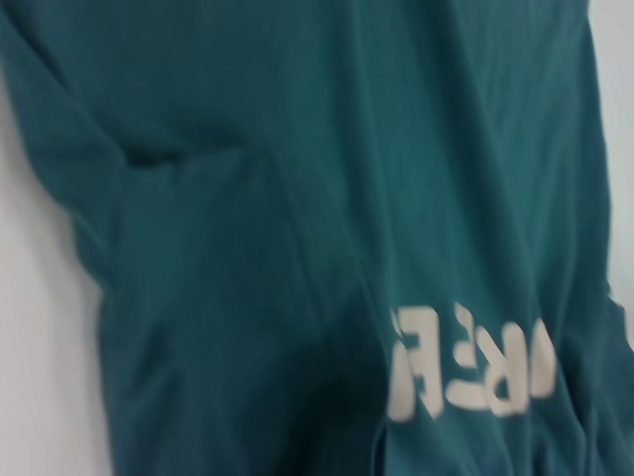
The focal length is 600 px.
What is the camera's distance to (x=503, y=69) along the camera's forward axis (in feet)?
1.34

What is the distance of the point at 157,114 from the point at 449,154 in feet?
0.62

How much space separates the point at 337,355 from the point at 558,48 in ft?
1.17

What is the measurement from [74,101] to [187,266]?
6.2 cm

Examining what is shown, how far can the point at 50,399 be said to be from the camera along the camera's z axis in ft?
0.57

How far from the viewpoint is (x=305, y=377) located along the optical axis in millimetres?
238

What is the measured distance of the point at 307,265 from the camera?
24.5 cm

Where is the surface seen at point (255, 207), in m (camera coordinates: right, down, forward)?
(-0.021, -0.013, 0.229)

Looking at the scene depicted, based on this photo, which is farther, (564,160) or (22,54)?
(564,160)

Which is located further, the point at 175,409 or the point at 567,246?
the point at 567,246

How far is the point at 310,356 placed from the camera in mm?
241

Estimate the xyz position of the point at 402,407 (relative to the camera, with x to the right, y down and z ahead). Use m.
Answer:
(0.042, 0.075, 0.276)

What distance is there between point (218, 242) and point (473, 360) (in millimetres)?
175

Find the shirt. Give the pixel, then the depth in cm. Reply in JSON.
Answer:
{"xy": [298, 248], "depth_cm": 24.1}

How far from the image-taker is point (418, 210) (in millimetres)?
315

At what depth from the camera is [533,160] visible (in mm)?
419

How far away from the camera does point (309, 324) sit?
0.798 feet

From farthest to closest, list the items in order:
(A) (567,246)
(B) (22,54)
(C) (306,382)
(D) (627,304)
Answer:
(D) (627,304)
(A) (567,246)
(C) (306,382)
(B) (22,54)
